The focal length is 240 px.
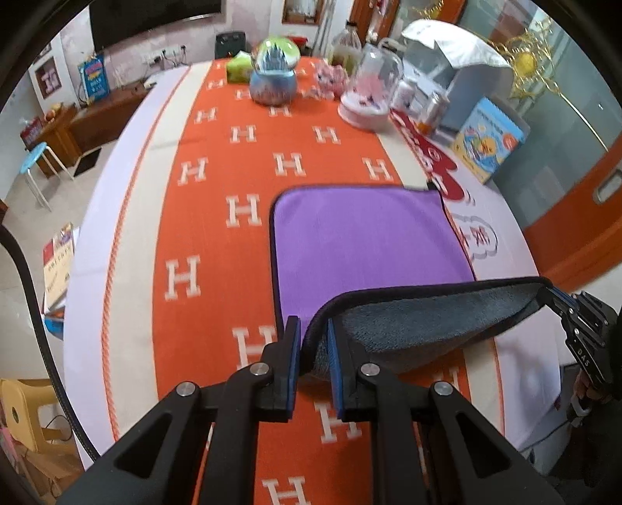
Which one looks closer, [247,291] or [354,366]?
[354,366]

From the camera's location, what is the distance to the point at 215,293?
0.251 m

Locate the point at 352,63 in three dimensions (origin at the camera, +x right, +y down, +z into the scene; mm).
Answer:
(105, -491, 429)

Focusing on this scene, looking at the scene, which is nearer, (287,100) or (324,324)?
(324,324)

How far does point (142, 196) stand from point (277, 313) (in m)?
0.271

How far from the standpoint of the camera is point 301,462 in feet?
0.612

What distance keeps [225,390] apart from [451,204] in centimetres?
44.8

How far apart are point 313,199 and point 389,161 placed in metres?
0.188

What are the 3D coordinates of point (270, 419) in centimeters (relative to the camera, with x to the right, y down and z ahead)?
(-1.2, 4.9, 6.3)

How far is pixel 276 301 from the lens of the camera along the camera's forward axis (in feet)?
0.835

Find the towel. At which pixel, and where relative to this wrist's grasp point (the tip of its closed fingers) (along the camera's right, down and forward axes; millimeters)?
(369, 241), offset (78, -63, 172)

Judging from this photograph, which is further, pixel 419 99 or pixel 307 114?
pixel 419 99

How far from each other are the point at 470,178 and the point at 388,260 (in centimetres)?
35.6

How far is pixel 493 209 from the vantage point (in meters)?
0.404

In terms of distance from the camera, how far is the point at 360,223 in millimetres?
312

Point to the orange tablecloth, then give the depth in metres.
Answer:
(217, 248), 0.274 metres

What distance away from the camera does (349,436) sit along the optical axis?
0.205 meters

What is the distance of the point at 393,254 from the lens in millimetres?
300

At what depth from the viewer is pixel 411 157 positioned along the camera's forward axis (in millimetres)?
411
